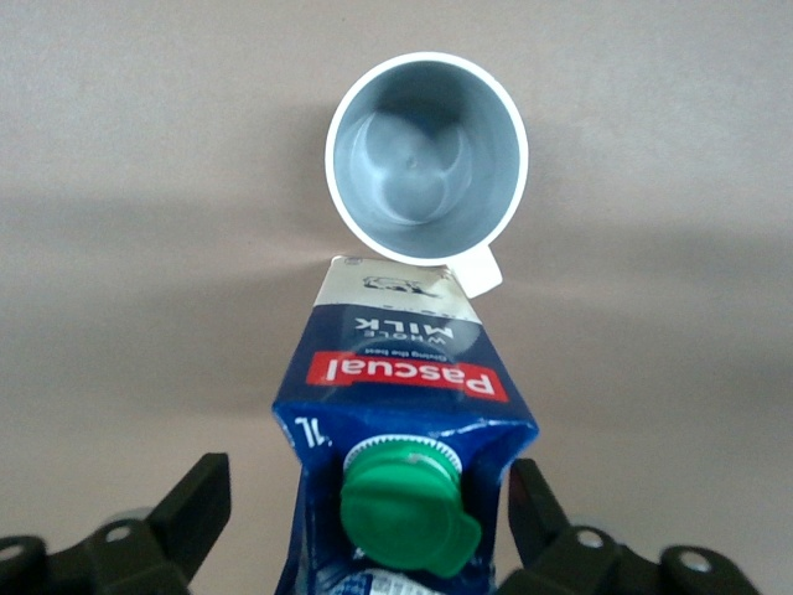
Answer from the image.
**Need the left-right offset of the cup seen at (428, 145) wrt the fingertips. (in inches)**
1 inch right, roughly.

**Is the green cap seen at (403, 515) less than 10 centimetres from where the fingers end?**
Yep.

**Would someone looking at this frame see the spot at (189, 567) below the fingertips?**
Yep.

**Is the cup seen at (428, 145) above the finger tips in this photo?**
Yep.

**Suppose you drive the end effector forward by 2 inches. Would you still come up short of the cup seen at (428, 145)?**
Yep.

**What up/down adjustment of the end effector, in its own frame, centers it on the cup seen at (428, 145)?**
Move the gripper 14.2 centimetres up.

